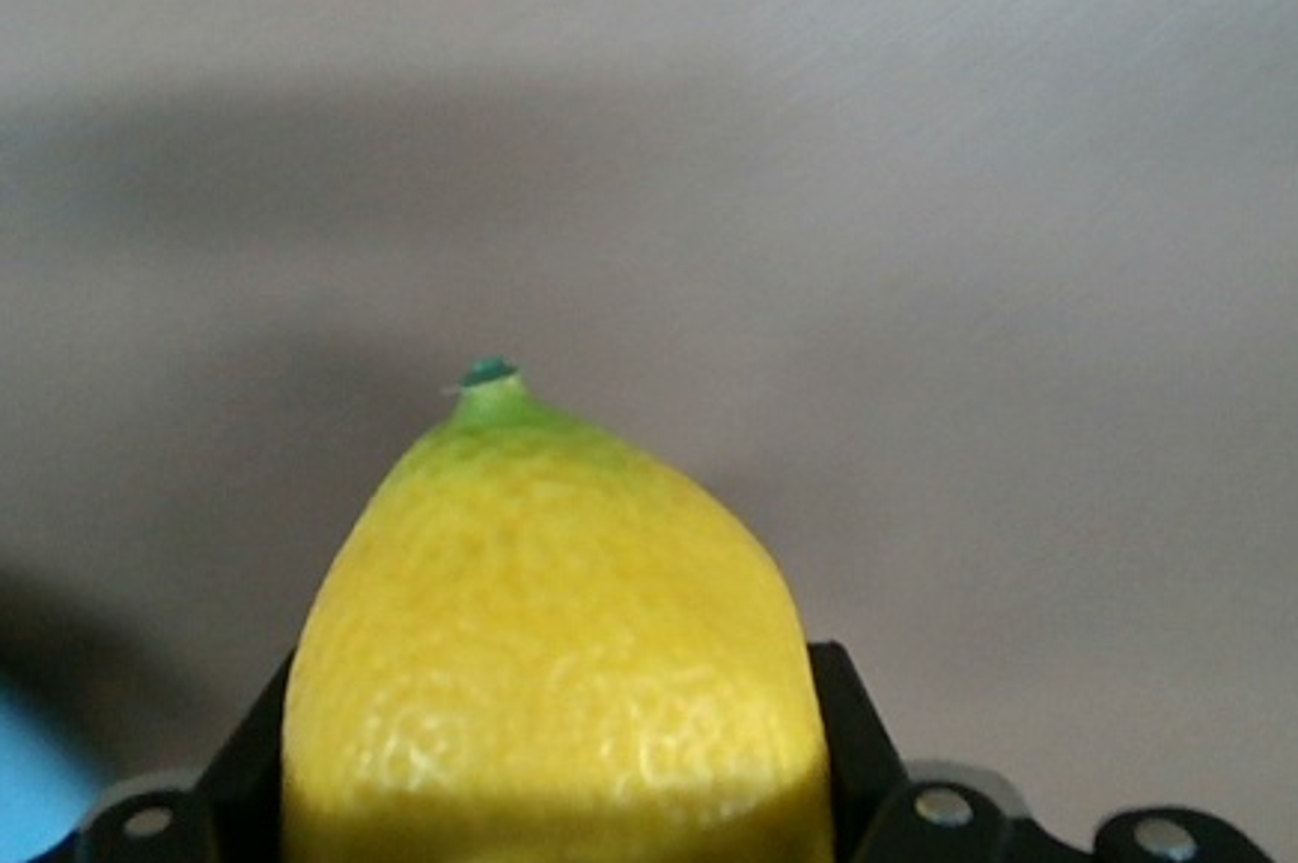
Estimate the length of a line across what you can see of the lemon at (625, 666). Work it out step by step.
True span ≈ 5.6 cm
Endpoints: (293, 666), (808, 666)
Apparent span = 808 - 293 = 515 px
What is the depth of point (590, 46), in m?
0.224
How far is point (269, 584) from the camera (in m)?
0.242
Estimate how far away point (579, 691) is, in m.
0.111
